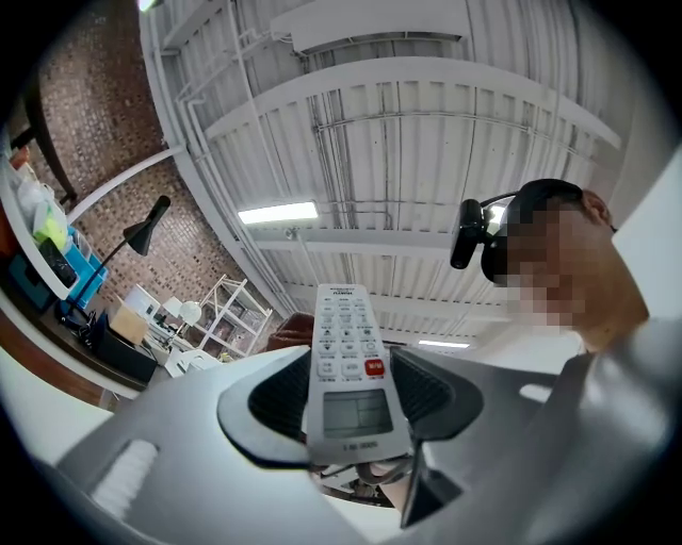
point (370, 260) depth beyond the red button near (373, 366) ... 2.60 metres
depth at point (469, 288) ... 2.55 metres
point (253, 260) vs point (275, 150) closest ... point (275, 150)
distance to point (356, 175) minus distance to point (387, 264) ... -0.88 metres
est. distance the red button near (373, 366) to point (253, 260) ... 3.36 metres
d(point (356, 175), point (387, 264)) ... 1.48 metres
